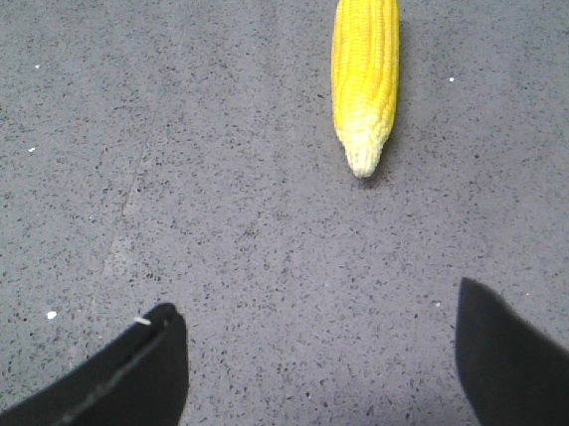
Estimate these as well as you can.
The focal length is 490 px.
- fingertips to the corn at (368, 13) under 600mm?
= yes
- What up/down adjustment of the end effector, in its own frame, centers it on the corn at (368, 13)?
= 73mm up
